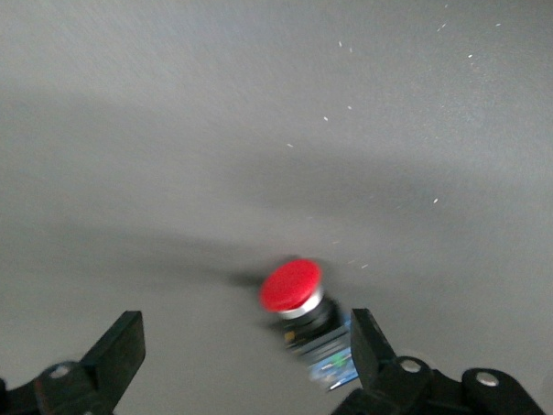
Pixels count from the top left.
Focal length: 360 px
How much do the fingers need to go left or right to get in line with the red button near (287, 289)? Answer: Right by 2.0 centimeters.
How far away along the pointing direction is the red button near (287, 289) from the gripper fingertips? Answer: About 4.3 centimeters.
